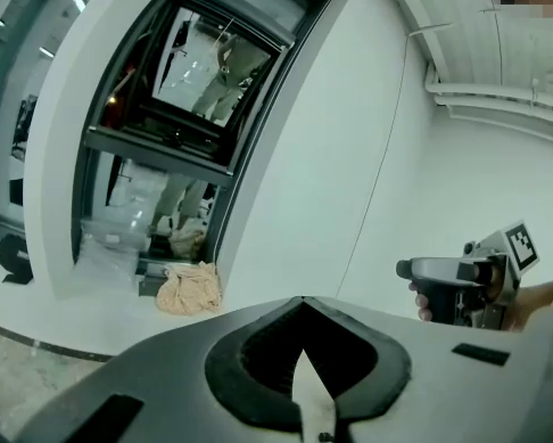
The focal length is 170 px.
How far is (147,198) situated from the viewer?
0.972 meters

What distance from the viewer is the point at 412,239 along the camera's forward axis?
4.386 feet

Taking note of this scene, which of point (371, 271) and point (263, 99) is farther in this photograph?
point (371, 271)

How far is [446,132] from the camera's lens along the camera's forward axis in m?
1.132

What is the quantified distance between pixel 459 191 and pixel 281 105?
1.677 m

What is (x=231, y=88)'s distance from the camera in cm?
103.3

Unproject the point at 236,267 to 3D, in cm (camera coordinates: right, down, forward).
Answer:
(-18.2, 20.3, 76.3)

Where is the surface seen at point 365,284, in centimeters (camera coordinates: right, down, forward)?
(87.7, 64.0, 153.3)

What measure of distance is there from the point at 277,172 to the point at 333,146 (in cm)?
33.2

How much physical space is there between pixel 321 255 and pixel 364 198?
470 mm

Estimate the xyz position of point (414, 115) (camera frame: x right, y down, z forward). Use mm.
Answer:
(1130, -891, 1017)

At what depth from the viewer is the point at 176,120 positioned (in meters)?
1.110

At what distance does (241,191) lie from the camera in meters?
0.832

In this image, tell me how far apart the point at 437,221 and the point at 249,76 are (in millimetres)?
1933

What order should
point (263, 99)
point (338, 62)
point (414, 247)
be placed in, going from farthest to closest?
1. point (414, 247)
2. point (263, 99)
3. point (338, 62)

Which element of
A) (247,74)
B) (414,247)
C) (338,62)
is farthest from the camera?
(414,247)

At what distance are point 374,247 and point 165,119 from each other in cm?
196.6

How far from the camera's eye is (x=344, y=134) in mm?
766

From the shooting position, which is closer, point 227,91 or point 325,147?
point 325,147

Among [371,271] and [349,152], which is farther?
[371,271]

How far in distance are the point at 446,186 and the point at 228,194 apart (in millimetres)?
1851

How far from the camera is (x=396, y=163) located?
42.76 inches

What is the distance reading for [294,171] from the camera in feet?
2.354
